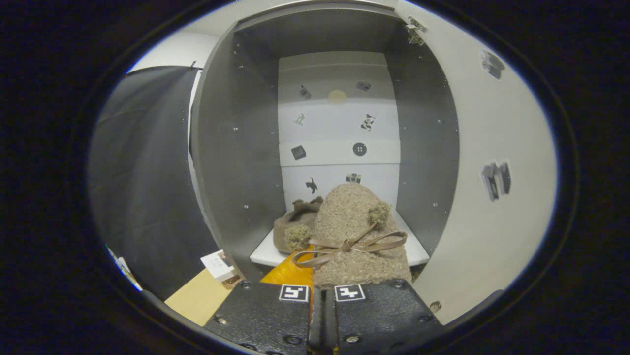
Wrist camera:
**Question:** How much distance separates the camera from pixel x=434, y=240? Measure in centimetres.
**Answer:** 21.7 centimetres.

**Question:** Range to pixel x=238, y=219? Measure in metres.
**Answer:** 0.257 metres.

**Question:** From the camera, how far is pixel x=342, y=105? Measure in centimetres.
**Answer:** 41.1 centimetres.

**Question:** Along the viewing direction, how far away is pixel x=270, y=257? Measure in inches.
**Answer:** 10.7 inches.

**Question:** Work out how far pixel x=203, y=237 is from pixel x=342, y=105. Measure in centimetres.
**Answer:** 108.9 centimetres.

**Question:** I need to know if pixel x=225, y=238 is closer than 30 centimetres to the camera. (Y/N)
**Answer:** Y.

